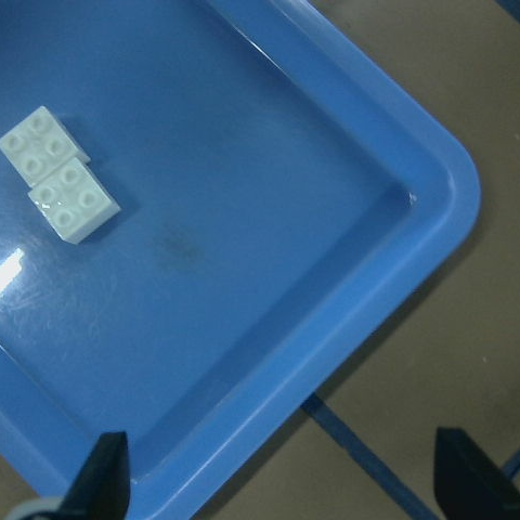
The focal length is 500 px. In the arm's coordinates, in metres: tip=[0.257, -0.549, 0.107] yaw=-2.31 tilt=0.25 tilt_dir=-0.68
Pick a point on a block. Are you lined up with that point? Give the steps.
Block: at (74, 203)
Where the gripper would land: (270, 404)
Gap right in the picture ~ -0.098 m
Gap up in the picture ~ 0.103 m
Picture right, in the arm's axes = (cos(yaw), sin(yaw)) = (cos(-2.31), sin(-2.31)) = (-0.674, -0.739)
Picture up, in the arm's axes = (-sin(yaw), cos(yaw)) = (0.739, -0.674)
Move = gap right * picture right + gap up * picture up = -0.098 * (-0.674, -0.739) + 0.103 * (0.739, -0.674) = (0.142, 0.003) m
New position = tip + move = (0.257, -0.549) + (0.142, 0.003) = (0.399, -0.546) m
Length of the move = sqrt(0.142**2 + 0.003**2) = 0.142 m
Lined up (within 0.02 m)? 0.142 >= 0.02, so no
